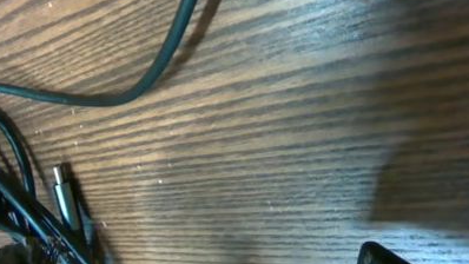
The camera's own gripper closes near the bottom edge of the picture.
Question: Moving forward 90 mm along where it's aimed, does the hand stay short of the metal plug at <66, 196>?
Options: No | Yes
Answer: No

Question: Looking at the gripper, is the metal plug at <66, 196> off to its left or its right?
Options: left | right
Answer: left

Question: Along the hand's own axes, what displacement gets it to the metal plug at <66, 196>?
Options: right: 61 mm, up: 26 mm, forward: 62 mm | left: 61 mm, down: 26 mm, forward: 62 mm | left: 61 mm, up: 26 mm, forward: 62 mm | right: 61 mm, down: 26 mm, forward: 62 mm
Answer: left: 61 mm, down: 26 mm, forward: 62 mm

